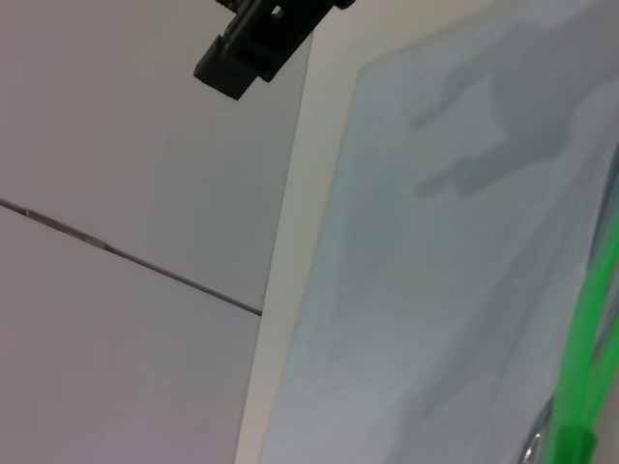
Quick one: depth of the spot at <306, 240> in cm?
42.4cm
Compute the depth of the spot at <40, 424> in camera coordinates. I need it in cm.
31.3cm
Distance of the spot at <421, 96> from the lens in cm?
38.5cm
